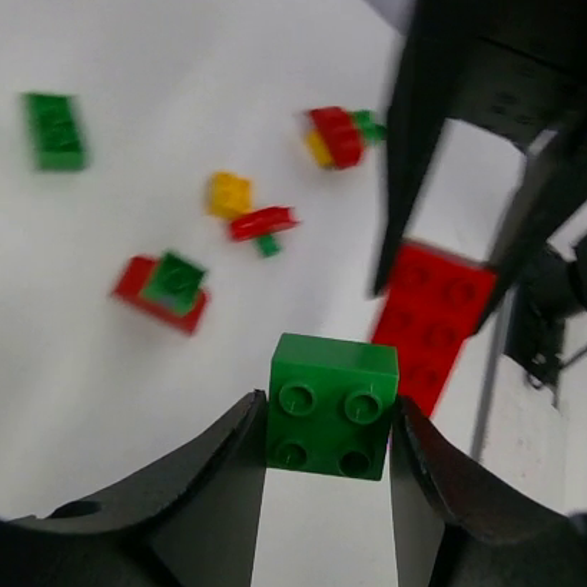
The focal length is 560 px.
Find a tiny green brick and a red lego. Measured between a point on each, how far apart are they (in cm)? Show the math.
Tiny green brick: at (172, 285), depth ≈ 36.5 cm
Red lego: at (440, 291), depth ≈ 18.5 cm
Offset across the image ≈ 14.7 cm
Depth offset = 36.5 - 18.5 = 18.0 cm
Straight-line distance = sqrt(offset across the image^2 + depth offset^2) = sqrt(14.7^2 + 18.0^2) = 23.2 cm
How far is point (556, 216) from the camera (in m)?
0.173
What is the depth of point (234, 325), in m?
0.428
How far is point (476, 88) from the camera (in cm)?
19.1
